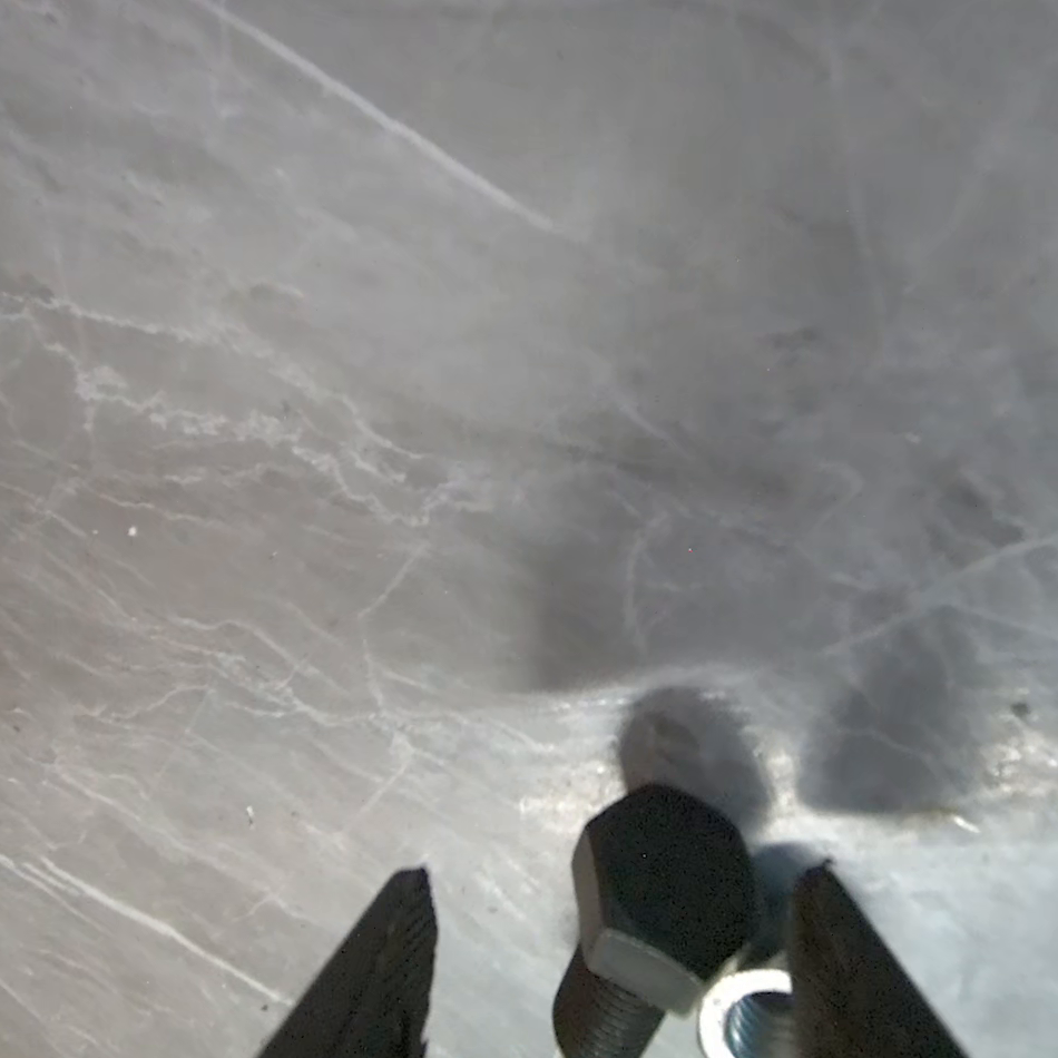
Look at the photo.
How wide do my fingers need to spread to hold the short black hex-head bolt?
1: 44 millimetres
2: 22 millimetres
2: 22 millimetres
Along the viewing direction, how far away is the short black hex-head bolt?
1: 98 millimetres
2: 146 millimetres
3: 219 millimetres
4: 65 millimetres
1: 98 millimetres
